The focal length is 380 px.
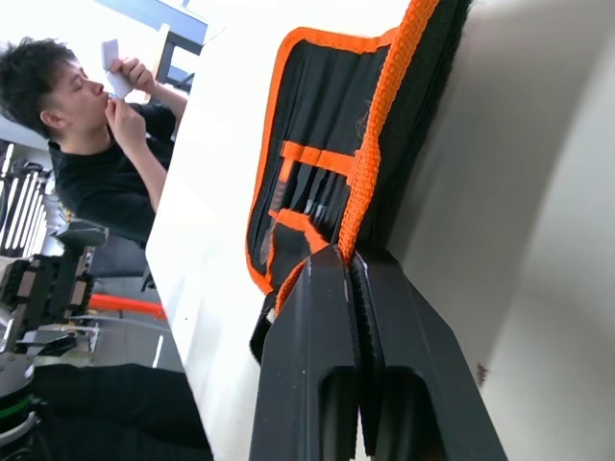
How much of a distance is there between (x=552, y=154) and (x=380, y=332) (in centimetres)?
8.1

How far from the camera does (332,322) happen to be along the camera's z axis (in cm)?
6.3

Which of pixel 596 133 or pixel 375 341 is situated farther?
pixel 596 133

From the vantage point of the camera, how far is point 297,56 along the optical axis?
233 millimetres

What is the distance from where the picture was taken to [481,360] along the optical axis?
0.360ft

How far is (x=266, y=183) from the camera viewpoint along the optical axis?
0.816ft

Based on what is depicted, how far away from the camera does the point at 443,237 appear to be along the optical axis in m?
0.131

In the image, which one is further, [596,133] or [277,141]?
[277,141]

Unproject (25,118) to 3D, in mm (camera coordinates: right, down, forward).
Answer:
(-704, -272, 931)

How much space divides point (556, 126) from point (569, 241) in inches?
1.31

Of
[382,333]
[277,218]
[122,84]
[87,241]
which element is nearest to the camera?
[382,333]

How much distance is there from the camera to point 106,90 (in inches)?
38.68

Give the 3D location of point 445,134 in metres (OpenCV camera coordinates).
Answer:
(0.049, -0.033, 0.134)

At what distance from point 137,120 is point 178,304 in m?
0.636

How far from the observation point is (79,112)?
95.0cm

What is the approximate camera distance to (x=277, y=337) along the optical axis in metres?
0.064

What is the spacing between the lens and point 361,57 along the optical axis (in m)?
0.192

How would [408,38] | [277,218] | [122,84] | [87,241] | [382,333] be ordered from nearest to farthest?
[382,333]
[408,38]
[277,218]
[87,241]
[122,84]

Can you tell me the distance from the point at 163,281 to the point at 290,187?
1.273 feet

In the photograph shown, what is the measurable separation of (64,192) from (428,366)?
3.521 feet

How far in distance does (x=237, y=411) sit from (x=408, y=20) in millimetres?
242

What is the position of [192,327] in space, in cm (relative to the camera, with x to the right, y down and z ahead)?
(-11.0, 9.7, 36.2)

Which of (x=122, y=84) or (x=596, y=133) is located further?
(x=122, y=84)
